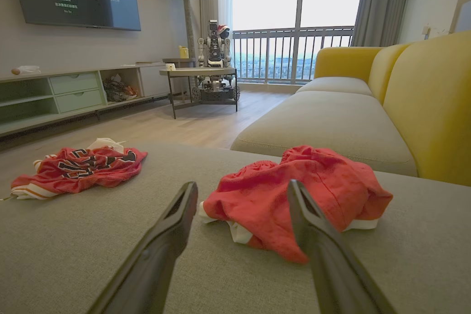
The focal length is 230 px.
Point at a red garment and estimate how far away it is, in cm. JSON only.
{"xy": [73, 169], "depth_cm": 40.7}
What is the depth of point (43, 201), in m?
0.380
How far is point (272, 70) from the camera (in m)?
3.960
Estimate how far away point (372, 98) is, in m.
1.358
